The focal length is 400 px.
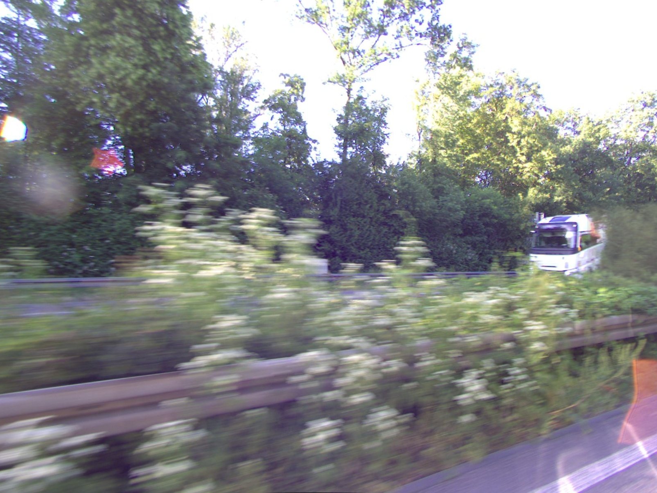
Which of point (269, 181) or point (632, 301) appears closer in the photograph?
point (632, 301)

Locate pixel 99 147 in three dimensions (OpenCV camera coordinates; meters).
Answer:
(-9.89, -4.10, 17.21)

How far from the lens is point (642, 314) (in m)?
5.55

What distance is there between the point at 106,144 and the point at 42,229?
461cm

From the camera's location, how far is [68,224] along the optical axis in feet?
52.4

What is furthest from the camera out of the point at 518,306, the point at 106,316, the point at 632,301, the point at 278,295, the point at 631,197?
the point at 631,197

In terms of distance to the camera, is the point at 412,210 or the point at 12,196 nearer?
the point at 12,196

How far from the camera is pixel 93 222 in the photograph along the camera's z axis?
1645cm

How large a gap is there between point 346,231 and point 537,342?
64.7 feet

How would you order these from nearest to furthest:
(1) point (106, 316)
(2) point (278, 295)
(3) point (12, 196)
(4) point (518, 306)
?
(2) point (278, 295), (1) point (106, 316), (4) point (518, 306), (3) point (12, 196)

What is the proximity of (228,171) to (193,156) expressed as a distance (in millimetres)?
1691

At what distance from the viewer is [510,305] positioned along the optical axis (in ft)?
14.8

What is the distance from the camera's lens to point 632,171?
4675 cm

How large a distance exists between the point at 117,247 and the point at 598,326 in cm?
1672

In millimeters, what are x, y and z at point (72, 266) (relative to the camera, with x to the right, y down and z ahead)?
(-10027, 770, 15588)

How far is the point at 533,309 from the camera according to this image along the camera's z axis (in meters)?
4.36

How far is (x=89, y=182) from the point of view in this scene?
1751 cm

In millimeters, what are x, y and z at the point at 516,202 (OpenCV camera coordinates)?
(13643, -3078, 29777)

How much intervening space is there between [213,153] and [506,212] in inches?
811

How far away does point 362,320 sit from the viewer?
3.70m

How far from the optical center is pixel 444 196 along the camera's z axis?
28.9 m

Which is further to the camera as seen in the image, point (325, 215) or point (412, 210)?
point (412, 210)

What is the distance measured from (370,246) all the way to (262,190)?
7135 millimetres
